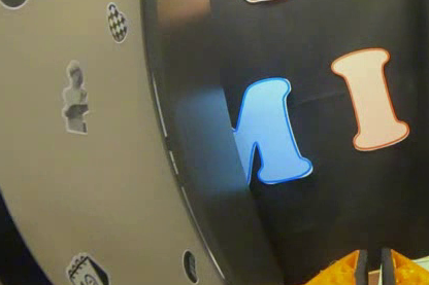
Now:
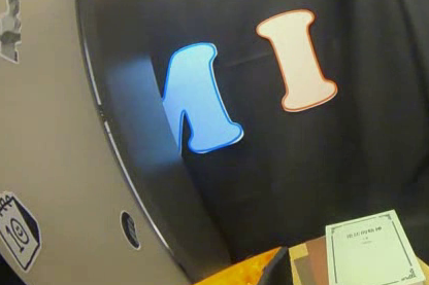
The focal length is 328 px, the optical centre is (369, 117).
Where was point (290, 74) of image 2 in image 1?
[363, 113]
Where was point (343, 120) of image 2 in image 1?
[413, 159]
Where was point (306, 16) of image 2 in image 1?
[381, 56]
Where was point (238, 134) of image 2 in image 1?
[308, 169]
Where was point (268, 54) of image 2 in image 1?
[342, 92]
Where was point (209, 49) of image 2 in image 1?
[283, 85]
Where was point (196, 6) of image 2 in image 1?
[270, 39]
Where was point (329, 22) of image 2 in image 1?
[403, 61]
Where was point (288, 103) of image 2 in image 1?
[359, 142]
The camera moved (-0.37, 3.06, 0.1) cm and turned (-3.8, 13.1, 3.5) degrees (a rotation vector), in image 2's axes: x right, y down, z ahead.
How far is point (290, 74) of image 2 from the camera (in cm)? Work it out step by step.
In image 1: (363, 113)
Lens distortion: too large to triangulate
Depth by eye ~ 42.0 cm
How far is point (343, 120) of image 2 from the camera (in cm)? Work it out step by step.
In image 1: (413, 159)
Lens distortion: too large to triangulate
Depth by eye ~ 45.5 cm
